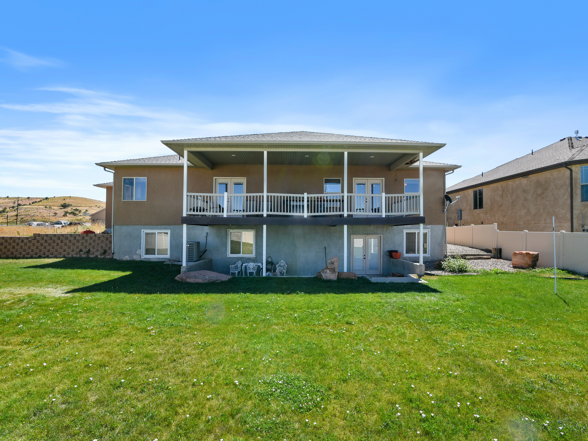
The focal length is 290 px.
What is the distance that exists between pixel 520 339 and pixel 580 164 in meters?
15.9

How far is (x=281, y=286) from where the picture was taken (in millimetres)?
10119

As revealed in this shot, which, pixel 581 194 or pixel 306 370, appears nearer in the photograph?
pixel 306 370

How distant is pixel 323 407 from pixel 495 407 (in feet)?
7.15

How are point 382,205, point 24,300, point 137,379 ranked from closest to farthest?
point 137,379 → point 24,300 → point 382,205

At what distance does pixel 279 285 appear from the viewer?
10255mm

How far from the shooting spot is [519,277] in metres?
11.3

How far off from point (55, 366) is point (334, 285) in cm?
760

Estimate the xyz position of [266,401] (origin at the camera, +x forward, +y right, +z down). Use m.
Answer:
(3.74, -0.35, 2.32)

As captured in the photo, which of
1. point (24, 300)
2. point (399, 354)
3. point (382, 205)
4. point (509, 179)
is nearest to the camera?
point (399, 354)

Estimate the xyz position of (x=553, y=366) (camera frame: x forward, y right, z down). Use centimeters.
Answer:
(449, 416, 234)

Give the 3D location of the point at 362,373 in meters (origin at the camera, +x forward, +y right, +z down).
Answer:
(4.38, 1.05, 2.32)

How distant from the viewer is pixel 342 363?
4664 mm

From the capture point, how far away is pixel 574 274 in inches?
483

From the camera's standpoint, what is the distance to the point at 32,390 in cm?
396

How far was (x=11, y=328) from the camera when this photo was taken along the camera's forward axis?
6072 millimetres

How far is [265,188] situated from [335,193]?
3015 millimetres

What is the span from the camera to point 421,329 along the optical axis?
612 cm

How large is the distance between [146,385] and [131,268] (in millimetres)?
10470

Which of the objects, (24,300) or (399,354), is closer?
(399,354)

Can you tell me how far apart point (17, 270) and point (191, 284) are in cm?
803

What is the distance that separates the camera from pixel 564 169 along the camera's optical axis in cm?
1606
